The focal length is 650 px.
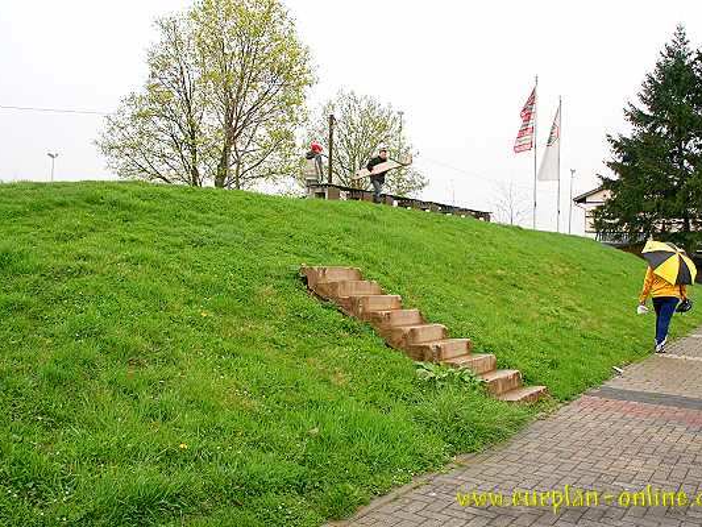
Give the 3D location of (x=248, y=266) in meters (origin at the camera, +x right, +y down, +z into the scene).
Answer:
(-1.35, 0.04, 8.54)

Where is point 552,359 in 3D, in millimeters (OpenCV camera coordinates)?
(2790, 1322, 8911)

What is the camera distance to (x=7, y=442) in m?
4.04

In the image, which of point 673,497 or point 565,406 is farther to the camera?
point 565,406

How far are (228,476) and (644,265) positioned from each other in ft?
83.1

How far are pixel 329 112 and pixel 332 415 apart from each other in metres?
44.3

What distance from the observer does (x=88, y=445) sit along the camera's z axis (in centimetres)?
414

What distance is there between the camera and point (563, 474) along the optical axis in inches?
195

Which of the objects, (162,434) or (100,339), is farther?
(100,339)

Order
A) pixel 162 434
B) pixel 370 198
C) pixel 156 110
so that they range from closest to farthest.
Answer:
pixel 162 434, pixel 370 198, pixel 156 110

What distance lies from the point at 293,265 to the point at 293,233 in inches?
82.5

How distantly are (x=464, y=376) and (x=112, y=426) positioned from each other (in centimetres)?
372

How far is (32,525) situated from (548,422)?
4.90 metres

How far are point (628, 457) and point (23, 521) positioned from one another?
454 cm

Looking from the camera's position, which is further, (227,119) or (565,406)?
(227,119)

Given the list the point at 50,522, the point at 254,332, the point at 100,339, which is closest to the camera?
the point at 50,522

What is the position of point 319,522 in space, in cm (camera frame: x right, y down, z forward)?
(-19, 160, 401)

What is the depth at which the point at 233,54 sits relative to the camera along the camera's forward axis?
31049 mm

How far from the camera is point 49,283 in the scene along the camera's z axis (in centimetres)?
656

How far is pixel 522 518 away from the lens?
4141 millimetres

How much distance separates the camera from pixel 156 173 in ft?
102

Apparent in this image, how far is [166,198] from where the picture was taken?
1131 cm

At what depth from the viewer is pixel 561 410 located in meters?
7.16
